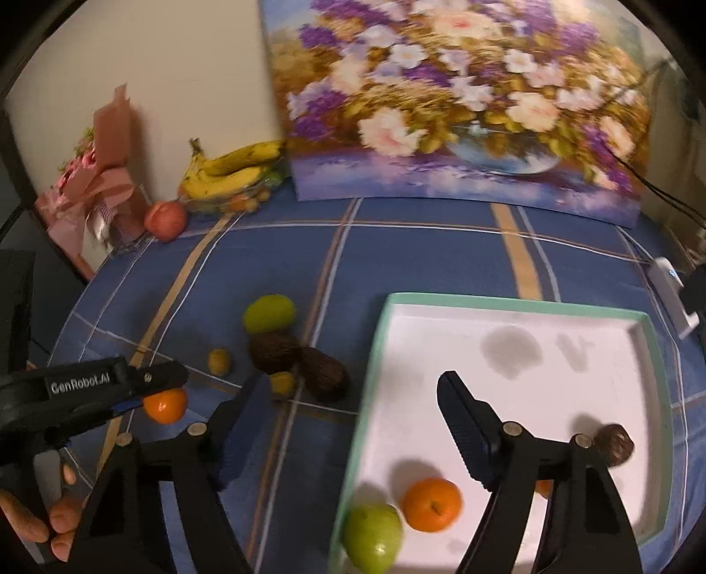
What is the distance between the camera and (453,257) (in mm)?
272

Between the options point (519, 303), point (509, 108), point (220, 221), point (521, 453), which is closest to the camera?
point (521, 453)

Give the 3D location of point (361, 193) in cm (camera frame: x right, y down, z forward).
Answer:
(1.3, -16.0, 37.1)

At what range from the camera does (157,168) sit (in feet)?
1.521

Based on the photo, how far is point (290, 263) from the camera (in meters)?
0.310

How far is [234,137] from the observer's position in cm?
40.3

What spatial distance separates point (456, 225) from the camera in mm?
304

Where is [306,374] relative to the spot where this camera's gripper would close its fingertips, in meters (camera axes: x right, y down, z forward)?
(-0.037, 0.019, 0.077)

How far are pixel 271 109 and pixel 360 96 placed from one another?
0.182 metres

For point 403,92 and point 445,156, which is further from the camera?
point 445,156

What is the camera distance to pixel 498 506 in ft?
0.138

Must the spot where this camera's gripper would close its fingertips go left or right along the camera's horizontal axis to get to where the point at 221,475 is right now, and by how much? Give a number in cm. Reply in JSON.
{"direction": "left", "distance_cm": 3.9}

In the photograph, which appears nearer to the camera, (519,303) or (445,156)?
(519,303)

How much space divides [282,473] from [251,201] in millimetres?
386

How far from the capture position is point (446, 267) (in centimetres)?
26.6

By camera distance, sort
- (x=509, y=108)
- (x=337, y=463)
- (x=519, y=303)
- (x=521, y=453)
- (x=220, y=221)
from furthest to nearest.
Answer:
(x=220, y=221) → (x=509, y=108) → (x=519, y=303) → (x=337, y=463) → (x=521, y=453)

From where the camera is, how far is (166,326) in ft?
0.941

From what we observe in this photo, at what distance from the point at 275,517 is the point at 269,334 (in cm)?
15.6

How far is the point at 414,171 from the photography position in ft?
1.088

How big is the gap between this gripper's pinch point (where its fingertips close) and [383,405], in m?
0.082

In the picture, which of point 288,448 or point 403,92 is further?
point 403,92

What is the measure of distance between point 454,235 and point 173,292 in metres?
0.380

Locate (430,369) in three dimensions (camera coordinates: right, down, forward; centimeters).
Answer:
(6.3, 5.3, 20.7)

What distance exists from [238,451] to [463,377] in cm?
17.8

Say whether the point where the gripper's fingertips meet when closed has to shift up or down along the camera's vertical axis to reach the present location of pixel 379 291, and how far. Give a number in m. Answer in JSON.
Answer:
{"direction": "up", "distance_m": 0.048}

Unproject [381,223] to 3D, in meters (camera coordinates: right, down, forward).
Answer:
(0.037, -0.100, 0.328)

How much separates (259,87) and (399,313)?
0.432m
